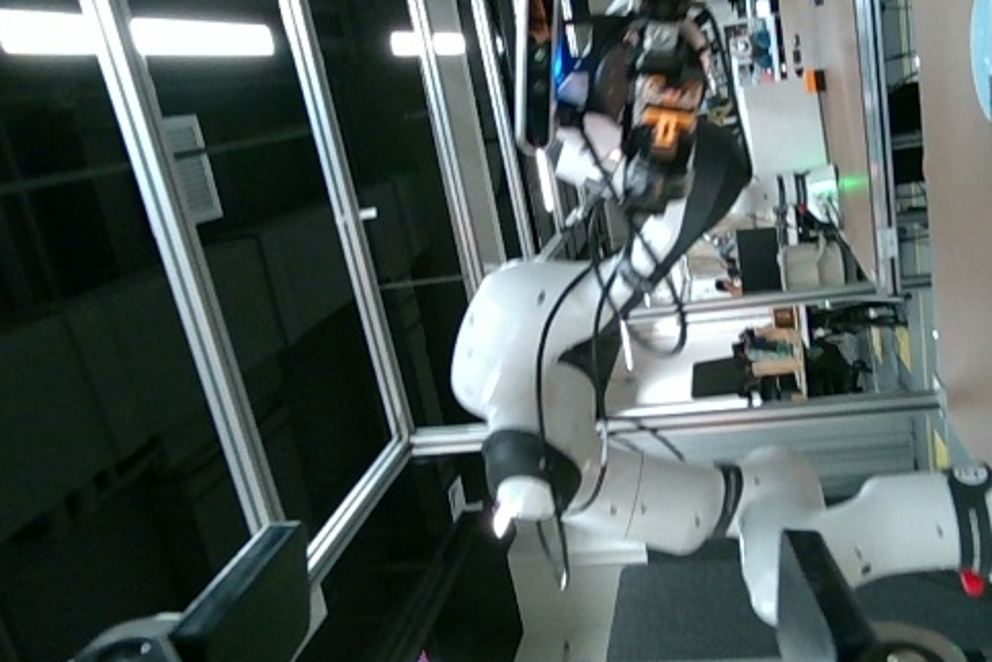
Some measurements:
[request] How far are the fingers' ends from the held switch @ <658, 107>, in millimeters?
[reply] roughly 397 millimetres
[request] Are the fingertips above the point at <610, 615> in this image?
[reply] yes
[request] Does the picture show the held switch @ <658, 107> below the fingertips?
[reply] no
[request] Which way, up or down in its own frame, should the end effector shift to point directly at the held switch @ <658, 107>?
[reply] up
